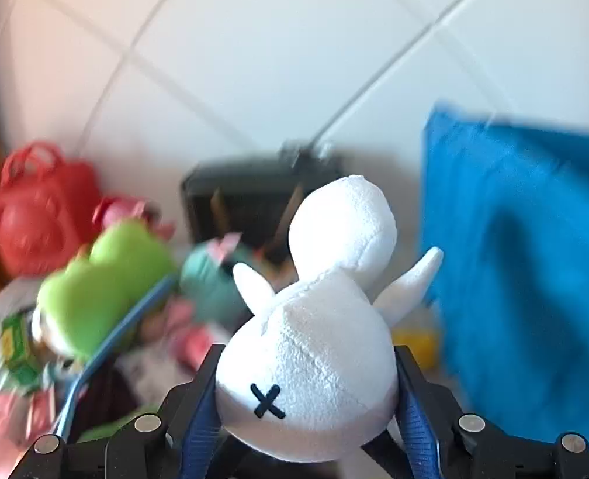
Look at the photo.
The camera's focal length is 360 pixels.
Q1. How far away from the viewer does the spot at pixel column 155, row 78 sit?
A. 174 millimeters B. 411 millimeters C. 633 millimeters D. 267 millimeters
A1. C

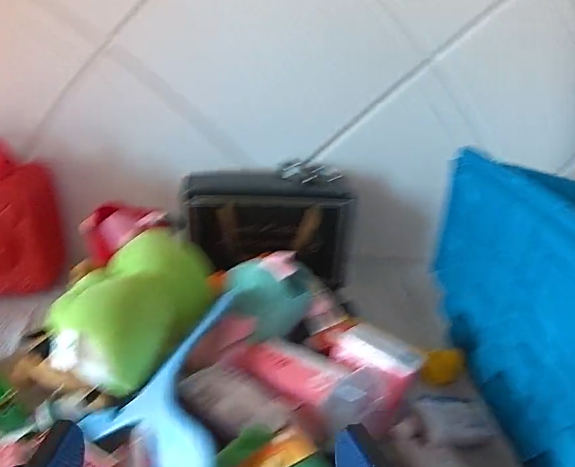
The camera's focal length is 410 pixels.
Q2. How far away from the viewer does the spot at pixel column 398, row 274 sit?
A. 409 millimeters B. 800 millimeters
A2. B

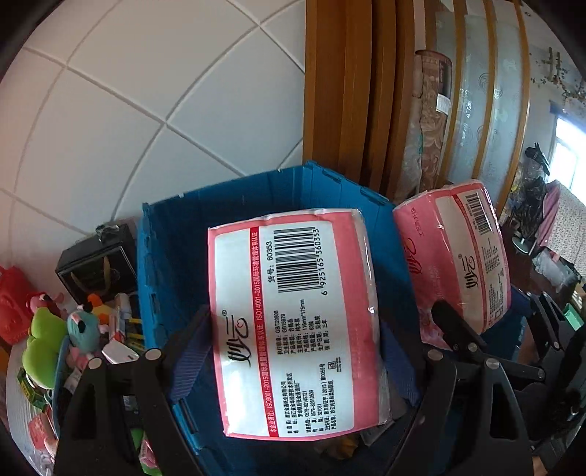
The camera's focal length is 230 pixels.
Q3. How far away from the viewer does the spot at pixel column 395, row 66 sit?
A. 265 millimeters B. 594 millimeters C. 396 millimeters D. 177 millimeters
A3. B

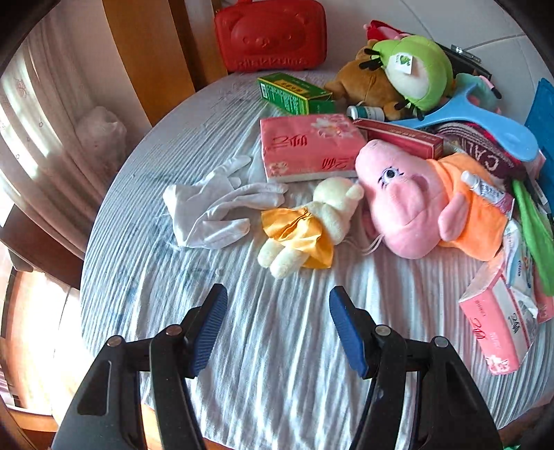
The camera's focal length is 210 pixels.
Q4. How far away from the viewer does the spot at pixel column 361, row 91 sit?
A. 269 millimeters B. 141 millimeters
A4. A

